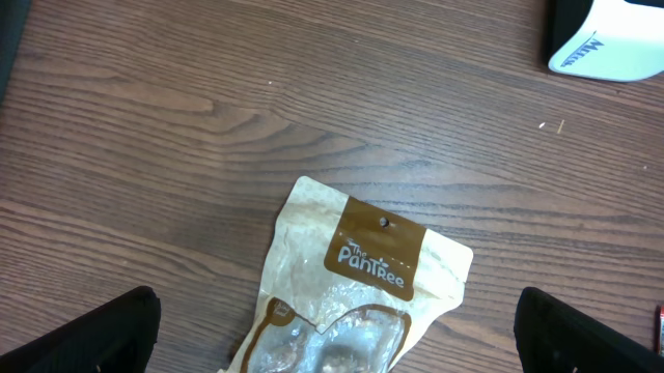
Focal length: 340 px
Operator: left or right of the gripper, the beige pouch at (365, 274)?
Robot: right
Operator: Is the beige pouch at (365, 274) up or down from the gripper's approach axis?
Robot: down
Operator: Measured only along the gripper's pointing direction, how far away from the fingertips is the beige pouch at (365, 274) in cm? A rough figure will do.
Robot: 12 cm
